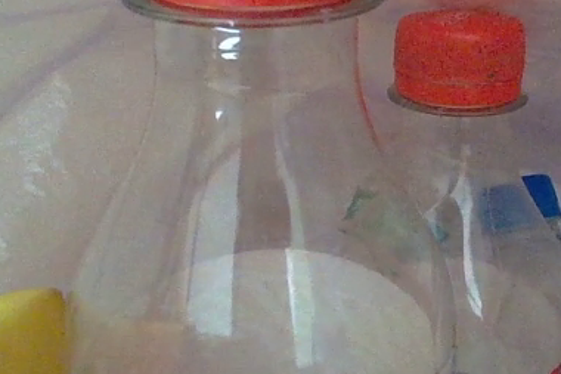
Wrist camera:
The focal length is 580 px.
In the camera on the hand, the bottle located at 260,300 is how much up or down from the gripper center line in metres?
0.015 meters up.
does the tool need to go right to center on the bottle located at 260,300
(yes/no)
No.
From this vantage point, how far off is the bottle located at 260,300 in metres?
0.077 meters.
